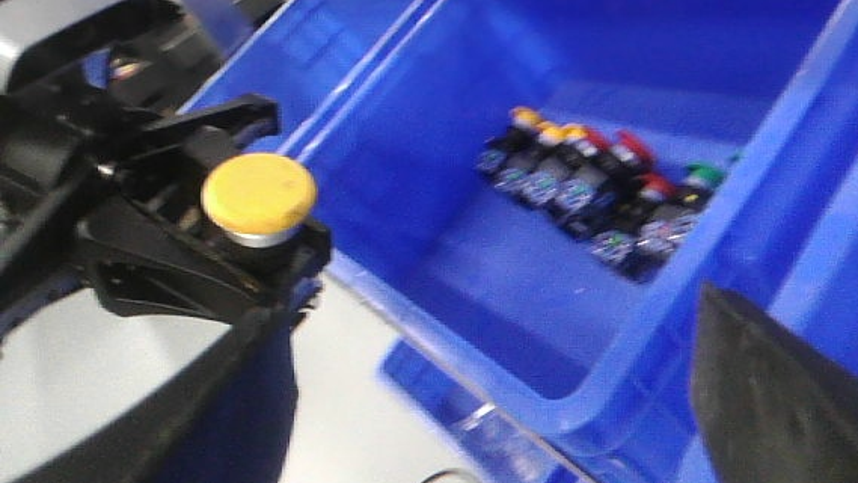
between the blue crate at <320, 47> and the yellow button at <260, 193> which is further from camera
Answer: the blue crate
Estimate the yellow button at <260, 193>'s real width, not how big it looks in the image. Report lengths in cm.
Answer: 3.9 cm
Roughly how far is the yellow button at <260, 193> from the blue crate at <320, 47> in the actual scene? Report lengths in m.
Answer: 0.839 m
